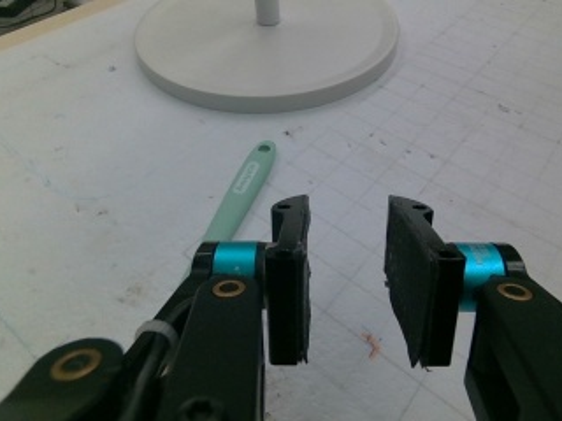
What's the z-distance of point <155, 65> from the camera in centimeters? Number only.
27.5
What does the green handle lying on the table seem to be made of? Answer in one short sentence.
It seems to be made of plastic or silicone.
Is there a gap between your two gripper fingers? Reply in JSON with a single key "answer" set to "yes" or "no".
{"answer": "yes"}
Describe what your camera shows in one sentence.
Your black gripper, with its two fingers apart, is over a marked white tabletop where a utensil with a mint-green handle lies near a round, pale base with a post.
